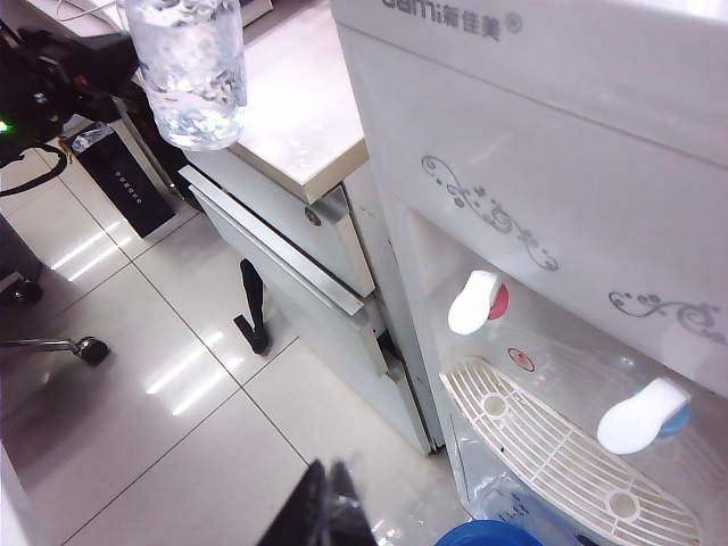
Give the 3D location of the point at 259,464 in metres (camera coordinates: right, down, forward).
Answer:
(-0.254, 0.444, 1.191)

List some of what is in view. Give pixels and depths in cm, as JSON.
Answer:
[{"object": "white drip tray", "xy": [552, 455], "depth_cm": 42.5}]

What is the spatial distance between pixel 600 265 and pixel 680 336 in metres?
0.040

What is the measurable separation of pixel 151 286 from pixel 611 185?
1.630 metres

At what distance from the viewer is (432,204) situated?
28.3 centimetres

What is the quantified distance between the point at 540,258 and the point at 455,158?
0.061m

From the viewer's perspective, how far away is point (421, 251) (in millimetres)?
346

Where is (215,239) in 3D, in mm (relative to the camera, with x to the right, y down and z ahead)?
(-505, -104, 1687)

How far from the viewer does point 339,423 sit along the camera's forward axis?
120.9 centimetres

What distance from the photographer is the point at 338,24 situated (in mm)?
246

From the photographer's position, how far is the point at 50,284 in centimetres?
171.8

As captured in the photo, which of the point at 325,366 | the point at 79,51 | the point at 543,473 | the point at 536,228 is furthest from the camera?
the point at 325,366

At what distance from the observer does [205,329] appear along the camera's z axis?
147.0cm

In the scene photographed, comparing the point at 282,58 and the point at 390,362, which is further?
the point at 390,362

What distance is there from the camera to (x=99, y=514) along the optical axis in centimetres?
120.1

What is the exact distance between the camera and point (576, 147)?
18.1cm

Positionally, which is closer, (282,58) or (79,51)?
(79,51)

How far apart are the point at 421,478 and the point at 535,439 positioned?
0.722 m
